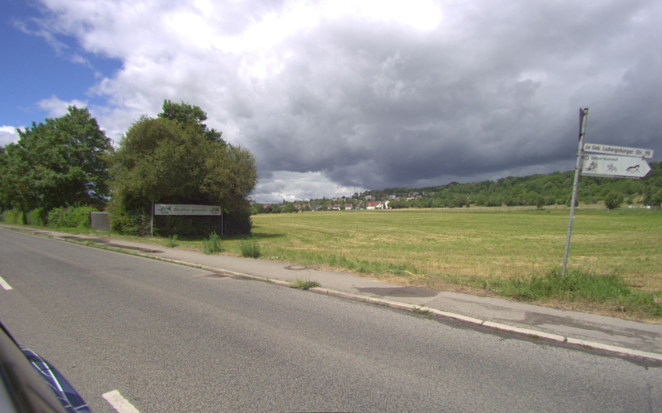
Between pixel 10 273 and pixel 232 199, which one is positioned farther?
pixel 232 199

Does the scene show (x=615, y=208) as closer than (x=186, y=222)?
No

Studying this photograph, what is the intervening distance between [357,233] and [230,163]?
13.9m

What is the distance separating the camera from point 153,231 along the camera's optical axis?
893 inches

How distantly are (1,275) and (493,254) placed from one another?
47.9ft

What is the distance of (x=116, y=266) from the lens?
1084 cm

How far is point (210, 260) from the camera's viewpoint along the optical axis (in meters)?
12.1

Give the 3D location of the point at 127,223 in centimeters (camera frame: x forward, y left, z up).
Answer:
(2342, 1349, -120)

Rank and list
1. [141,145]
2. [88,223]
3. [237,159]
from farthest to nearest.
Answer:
[88,223] > [237,159] > [141,145]

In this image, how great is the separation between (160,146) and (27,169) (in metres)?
29.2

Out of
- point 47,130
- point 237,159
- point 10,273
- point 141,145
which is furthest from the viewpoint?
point 47,130

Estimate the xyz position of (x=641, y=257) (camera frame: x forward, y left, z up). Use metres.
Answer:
(11.14, -10.22, -1.66)

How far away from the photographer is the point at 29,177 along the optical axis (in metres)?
37.8

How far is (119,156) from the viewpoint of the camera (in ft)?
75.7

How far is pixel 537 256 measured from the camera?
11.7 metres

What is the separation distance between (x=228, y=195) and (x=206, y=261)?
503 inches

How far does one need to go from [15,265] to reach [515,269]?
14579 millimetres

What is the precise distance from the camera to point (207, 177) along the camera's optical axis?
23.1 metres

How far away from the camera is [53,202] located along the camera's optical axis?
40.3m

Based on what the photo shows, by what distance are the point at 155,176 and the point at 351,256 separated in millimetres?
14810

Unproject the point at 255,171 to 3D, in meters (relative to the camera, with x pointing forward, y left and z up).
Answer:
(28.18, 5.79, 2.67)

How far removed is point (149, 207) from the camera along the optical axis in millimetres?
22377

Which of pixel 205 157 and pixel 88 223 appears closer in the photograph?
pixel 205 157
